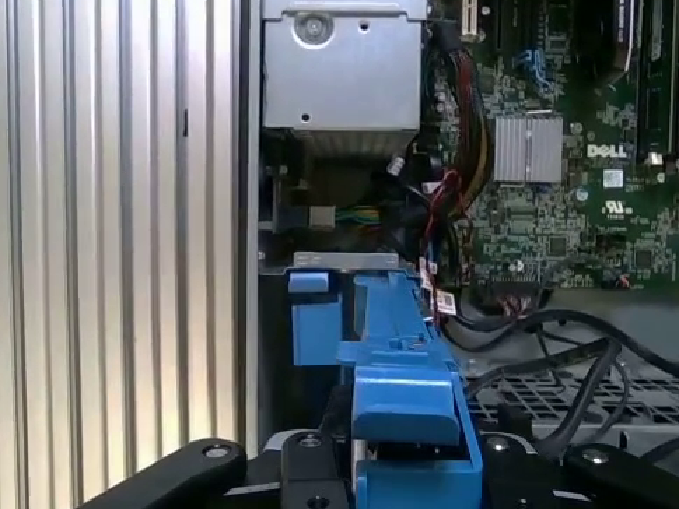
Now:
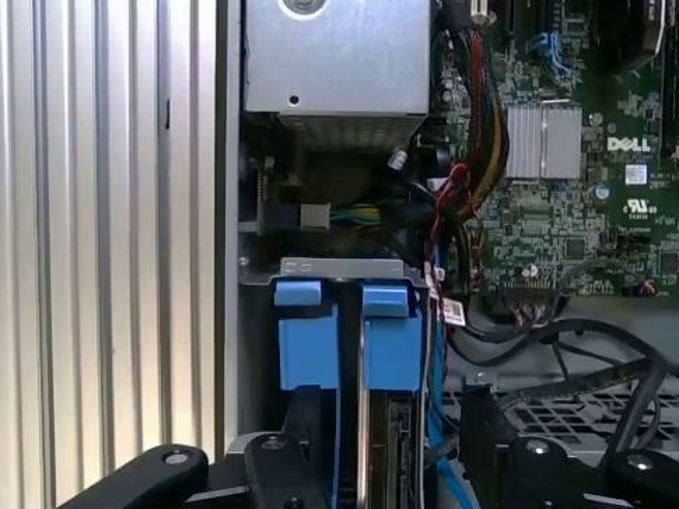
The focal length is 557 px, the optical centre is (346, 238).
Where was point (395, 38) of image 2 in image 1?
[391, 65]
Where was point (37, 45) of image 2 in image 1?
[66, 60]
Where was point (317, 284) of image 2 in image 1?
[324, 275]
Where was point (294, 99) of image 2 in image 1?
[306, 117]
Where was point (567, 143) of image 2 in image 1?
[550, 150]
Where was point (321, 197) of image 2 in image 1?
[327, 200]
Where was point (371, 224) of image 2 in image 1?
[372, 223]
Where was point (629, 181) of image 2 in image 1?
[607, 184]
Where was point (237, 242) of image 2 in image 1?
[257, 239]
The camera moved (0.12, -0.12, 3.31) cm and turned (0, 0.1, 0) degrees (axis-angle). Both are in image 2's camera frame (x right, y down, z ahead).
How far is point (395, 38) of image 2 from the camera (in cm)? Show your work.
Same point in image 1: (391, 65)
Lens distortion: small
With the camera's turn undone = (391, 65) rotated by (0, -0.1, 0) degrees = (390, 65)
Parallax in y = 65 - 38 = 27 px
Pixels from centre = 65 - 238 = -173 px
Depth = (focal length * move down - pixels from centre * move ahead) / parallax = (557 * (-0.12) - (-173) * 3.31) / 27 = (-66.84 - (-572.63)) / 27 = 505.79 / 27 = 18.7 cm
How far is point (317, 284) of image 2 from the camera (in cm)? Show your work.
Same point in image 1: (324, 275)
Lens distortion: small
With the camera's turn undone = (324, 275) rotated by (0, -0.1, 0) degrees = (323, 275)
Parallax in y = 275 - 284 = -9 px, too small to triangulate
Depth ≈ 19.8 cm
